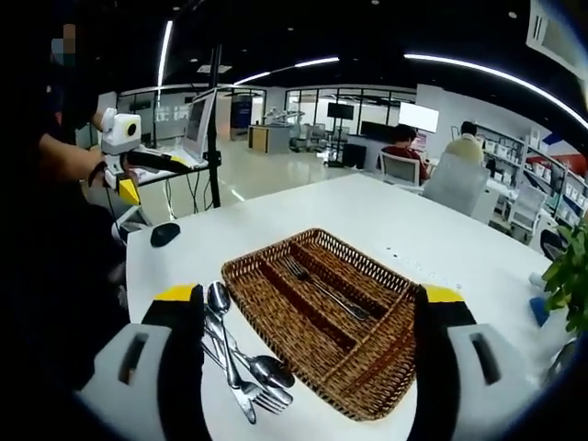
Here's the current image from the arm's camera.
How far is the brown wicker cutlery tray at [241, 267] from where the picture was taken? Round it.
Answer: 36 centimeters
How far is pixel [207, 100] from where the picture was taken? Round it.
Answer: 54 centimeters
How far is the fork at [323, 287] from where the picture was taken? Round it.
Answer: 36 centimeters
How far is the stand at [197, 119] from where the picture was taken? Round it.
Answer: 60 centimeters
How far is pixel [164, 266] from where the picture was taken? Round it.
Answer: 35 centimeters
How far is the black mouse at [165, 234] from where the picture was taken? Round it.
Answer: 43 centimeters
